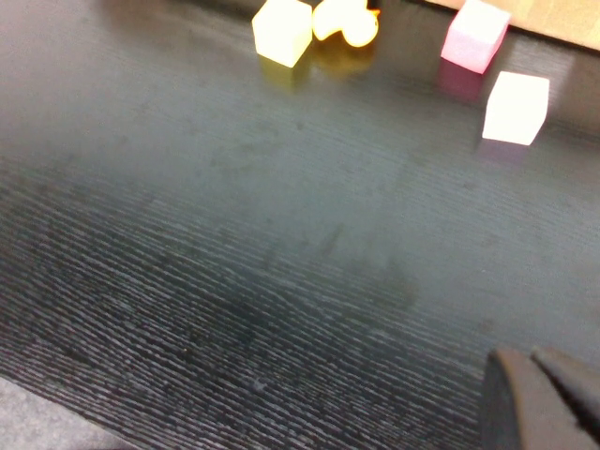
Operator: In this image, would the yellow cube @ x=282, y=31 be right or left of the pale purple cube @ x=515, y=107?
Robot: left
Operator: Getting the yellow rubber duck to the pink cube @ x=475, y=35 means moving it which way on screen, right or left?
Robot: right
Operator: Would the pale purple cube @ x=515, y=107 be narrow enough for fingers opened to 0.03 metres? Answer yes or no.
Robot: no
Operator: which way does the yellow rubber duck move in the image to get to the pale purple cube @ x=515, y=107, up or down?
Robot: down
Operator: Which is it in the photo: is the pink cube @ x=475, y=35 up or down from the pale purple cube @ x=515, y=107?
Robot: up
